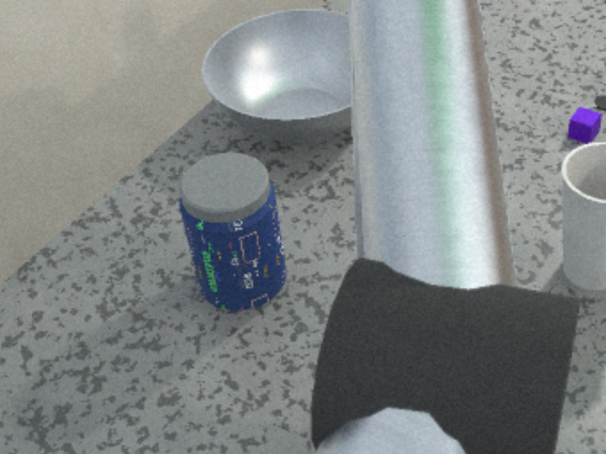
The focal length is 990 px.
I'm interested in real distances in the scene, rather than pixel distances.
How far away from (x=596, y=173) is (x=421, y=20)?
1.583 feet

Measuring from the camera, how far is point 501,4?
114.4 centimetres

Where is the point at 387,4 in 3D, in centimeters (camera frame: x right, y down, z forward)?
(3.2, -8.5, 37.4)

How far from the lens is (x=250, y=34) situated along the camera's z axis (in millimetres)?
1044

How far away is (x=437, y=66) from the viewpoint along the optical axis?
35.5 cm

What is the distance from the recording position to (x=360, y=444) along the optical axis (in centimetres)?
29.7

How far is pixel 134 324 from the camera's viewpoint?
84.2cm

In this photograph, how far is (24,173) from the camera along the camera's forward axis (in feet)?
4.53

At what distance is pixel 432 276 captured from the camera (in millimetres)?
317

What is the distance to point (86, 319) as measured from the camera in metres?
0.85

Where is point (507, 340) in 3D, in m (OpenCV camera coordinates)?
(0.061, 0.034, 0.294)

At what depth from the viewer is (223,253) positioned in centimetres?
78.7

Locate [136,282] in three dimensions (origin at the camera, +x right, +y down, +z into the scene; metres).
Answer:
(-0.145, 0.048, 0.877)
